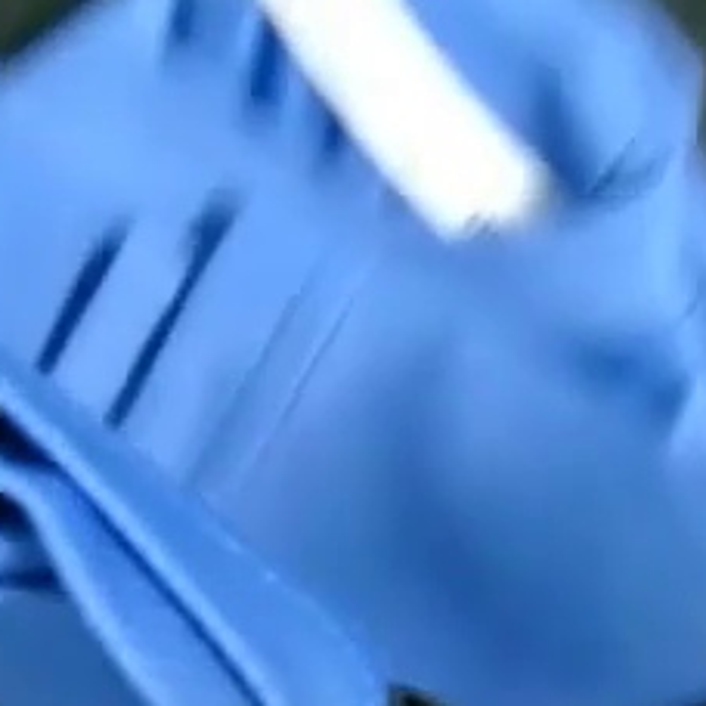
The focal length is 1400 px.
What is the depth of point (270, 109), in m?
0.20
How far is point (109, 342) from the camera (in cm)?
20.1
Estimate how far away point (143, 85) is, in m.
0.20
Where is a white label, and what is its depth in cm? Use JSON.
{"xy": [391, 47], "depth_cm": 19.4}
